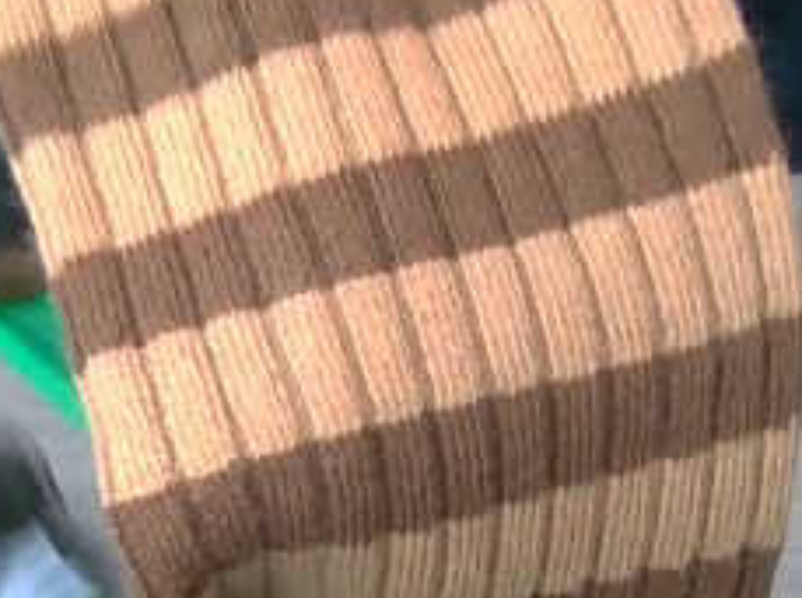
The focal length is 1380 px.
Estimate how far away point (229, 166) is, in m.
0.129
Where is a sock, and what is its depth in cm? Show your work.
Position in the image: (379, 85)
Edges: (71, 343), (779, 141)
Apparent size = sqrt((779 - 71)^2 + (343 - 141)^2) = 736 px
Real size ≈ 6.8 cm
Depth = focal length * real size / apparent size = 1380 * 6.8 / 736 = 12.8 cm
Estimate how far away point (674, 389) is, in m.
0.129
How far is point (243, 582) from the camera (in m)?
0.130
